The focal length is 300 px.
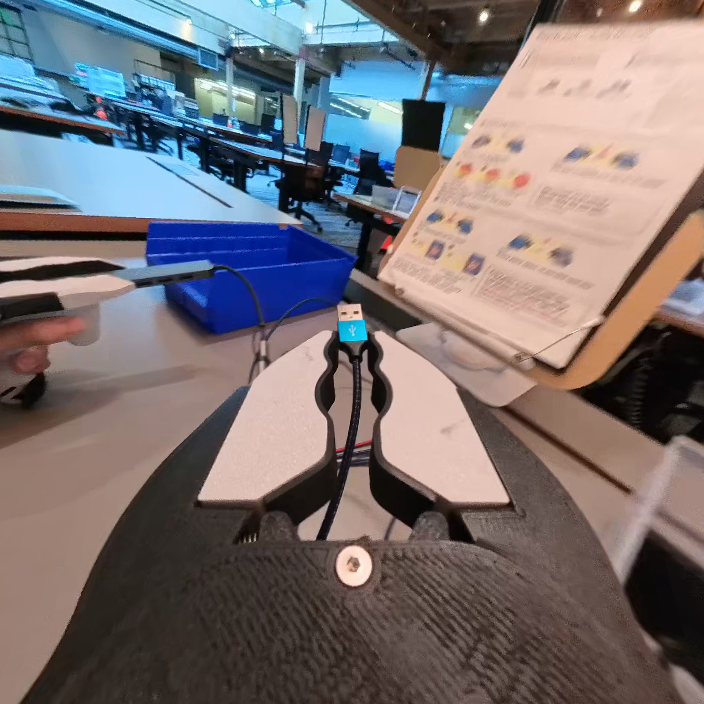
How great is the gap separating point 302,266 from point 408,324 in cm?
25.4

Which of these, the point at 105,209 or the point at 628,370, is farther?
the point at 628,370

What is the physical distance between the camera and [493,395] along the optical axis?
46.9 cm

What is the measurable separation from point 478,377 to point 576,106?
0.390m

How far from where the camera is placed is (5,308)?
0.717 ft

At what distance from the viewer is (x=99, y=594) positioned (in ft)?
0.163

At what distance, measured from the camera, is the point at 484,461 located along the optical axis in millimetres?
72

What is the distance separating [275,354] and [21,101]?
3150 mm

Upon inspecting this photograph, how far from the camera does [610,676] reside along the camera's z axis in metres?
0.039

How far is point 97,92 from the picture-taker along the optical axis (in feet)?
16.419

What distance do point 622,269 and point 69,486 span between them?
57.3 cm

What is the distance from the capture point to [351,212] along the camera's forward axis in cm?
234.3

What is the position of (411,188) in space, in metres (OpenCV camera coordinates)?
(0.388, -1.053, 1.955)

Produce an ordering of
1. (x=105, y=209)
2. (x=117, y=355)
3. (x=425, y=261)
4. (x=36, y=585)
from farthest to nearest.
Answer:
(x=105, y=209) → (x=425, y=261) → (x=117, y=355) → (x=36, y=585)

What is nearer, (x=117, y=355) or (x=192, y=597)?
(x=192, y=597)

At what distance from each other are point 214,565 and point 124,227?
828 mm

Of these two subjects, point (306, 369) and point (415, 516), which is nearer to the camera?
point (415, 516)

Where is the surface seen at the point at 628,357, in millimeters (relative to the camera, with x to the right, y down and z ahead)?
(1423, 29, 1541)

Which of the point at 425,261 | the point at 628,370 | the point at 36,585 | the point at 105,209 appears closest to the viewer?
the point at 36,585

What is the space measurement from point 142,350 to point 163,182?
0.931 metres

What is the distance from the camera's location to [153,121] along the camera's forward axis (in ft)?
15.068

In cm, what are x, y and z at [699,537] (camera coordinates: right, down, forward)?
(38.4, 20.5, 32.9)

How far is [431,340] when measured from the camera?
575mm
